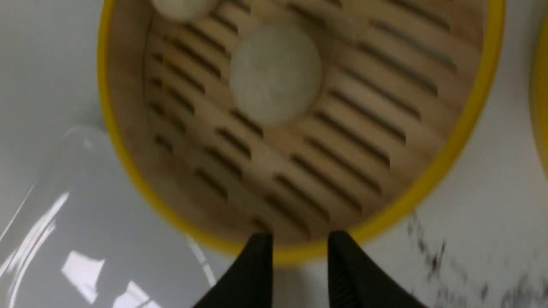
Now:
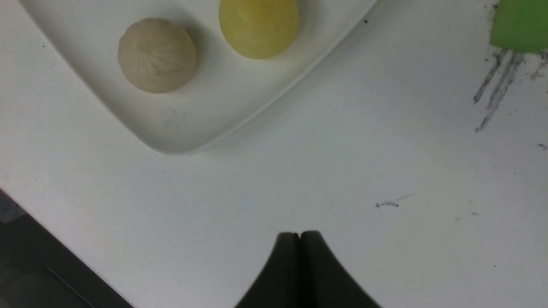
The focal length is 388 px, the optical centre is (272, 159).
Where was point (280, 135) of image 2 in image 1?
out of view
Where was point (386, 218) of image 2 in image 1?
out of view
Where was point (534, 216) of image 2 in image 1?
out of view
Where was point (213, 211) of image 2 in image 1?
out of view
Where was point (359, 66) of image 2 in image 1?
out of view
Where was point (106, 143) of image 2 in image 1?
out of view
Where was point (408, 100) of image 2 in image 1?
out of view
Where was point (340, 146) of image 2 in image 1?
out of view
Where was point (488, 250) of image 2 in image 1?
out of view
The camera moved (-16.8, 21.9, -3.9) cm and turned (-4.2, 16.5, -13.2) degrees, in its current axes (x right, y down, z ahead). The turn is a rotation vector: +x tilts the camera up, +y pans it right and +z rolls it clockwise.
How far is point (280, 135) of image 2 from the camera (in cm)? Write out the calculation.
Same point in image 1: out of view, so can't triangulate
Depth ≈ 27.6 cm
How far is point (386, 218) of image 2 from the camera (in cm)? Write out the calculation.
Same point in image 1: out of view, so can't triangulate
Depth ≈ 27.0 cm
